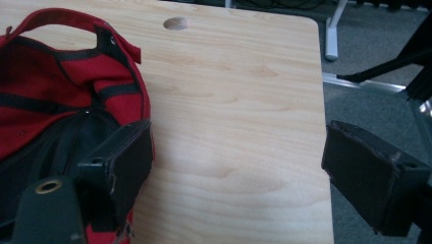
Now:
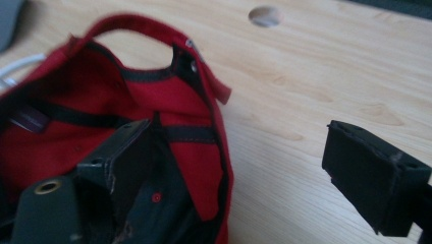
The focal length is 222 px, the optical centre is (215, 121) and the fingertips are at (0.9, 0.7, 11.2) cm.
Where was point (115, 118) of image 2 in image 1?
[56, 105]
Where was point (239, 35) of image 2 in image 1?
[158, 37]
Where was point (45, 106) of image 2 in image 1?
out of view
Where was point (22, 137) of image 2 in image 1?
out of view
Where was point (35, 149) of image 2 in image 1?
out of view
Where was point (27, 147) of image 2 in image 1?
out of view
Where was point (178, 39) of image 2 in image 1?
[98, 22]
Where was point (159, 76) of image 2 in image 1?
[88, 55]
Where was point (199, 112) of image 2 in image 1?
[123, 74]
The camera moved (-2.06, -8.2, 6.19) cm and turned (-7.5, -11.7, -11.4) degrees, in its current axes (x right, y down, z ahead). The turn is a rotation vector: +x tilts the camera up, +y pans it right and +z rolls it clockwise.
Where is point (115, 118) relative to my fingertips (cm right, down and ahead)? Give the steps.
Match in image 1: (56, 105)
Lens distortion: small
With the camera's turn undone = (56, 105) rotated by (7.5, 11.7, 11.4) degrees = (122, 54)
Disparity in y = 54 - 118 = -64 px
Pixels from centre = 54 - 121 = -67 px
Depth = (focal length · move down - pixels from centre · move ahead) / disparity = (222 · (-8.2) - (-67) · 6.19) / (-64) = (-1820.4 - (-414.73)) / (-64) = -1405.67 / (-64) = 22.0 cm
Right of the camera = (x - centre x) · depth / focal length = (115 - 215) · 22.0 / 222 = -9.9 cm
Down from the camera = (y - centre y) · depth / focal length = (118 - 121) · 22.0 / 222 = -0.3 cm
From the fingertips = (right, down, depth) - fingertips = (-9.9, -0.3, 22.0) - (0.9, 0.7, 11.2) = (-10.8, -1.0, 10.8) cm
Between the fingers? no
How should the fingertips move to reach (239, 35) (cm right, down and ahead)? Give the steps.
Match in image 1: (158, 37)
Lens distortion: small
With the camera's turn undone = (158, 37) rotated by (7.5, 11.7, 11.4) degrees = (223, -1)
Disparity in y = -1 - 35 = -36 px
Pixels from centre = -1 - 121 = -122 px
Depth = (focal length · move down - pixels from centre · move ahead) / disparity = (222 · (-8.2) - (-122) · 6.19) / (-36) = (-1820.4 - (-755.18)) / (-36) = -1065.22 / (-36) = 29.6 cm
Right of the camera ≈ 3.2 cm
Down from the camera ≈ -11.7 cm
From the fingertips = (right, down, depth) - fingertips = (3.2, -11.7, 29.6) - (0.9, 0.7, 11.2) = (2.3, -12.4, 18.4) cm
Between the fingers? no
